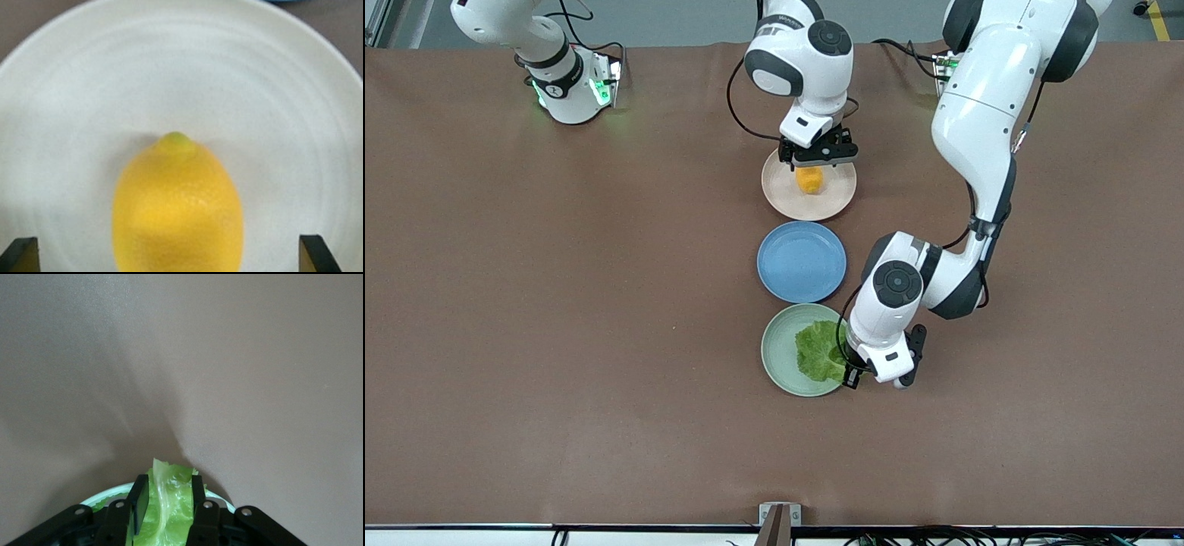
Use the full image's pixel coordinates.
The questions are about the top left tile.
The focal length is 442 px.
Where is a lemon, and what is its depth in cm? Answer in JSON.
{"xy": [177, 228], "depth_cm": 18.7}
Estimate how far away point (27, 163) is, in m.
0.231
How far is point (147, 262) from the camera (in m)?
0.187
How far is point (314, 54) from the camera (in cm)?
21.9
